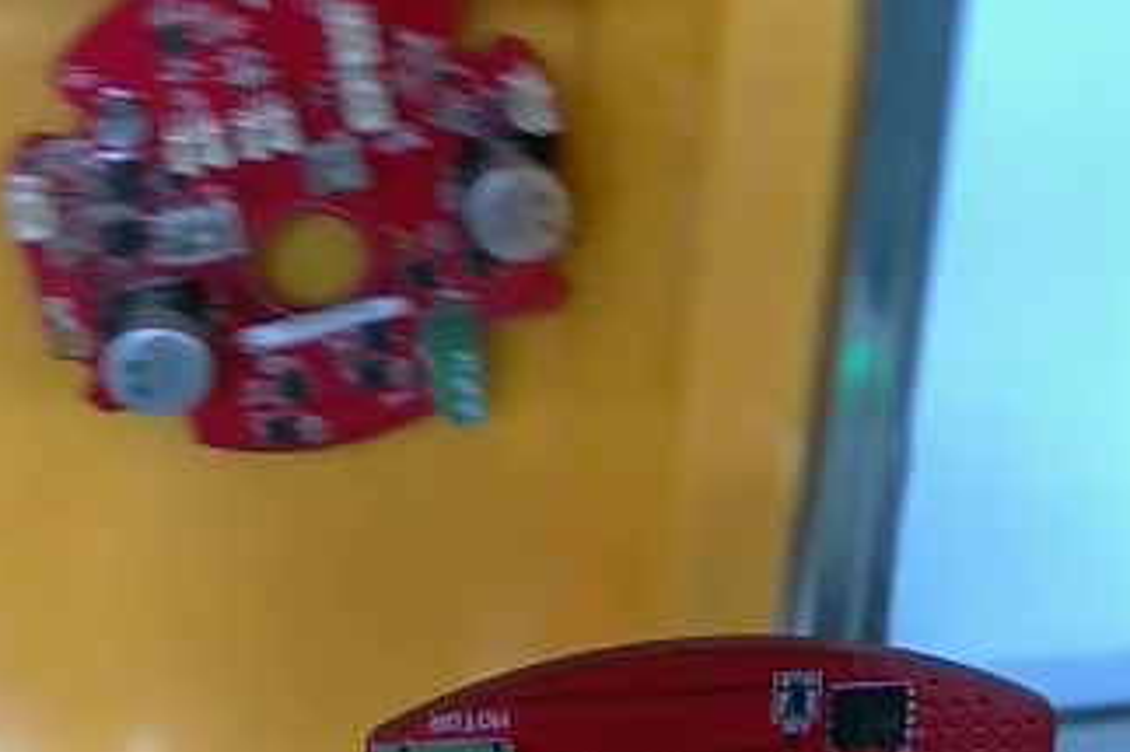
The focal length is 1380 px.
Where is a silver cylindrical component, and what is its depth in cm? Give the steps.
Position in the image: (155, 358)
Edges: (117, 335), (206, 397)
Span in pixels = √((206 − 117)² + (397 − 335)²) = 108 px
True span ≈ 1.7 cm
Depth = focal length × true span ÷ span in pixels = 1380 × 1.7 ÷ 108 = 21.7 cm
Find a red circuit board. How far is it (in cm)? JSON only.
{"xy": [201, 117], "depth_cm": 21.7}
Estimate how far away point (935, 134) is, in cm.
25.0
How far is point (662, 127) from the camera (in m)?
0.202
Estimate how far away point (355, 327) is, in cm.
24.0
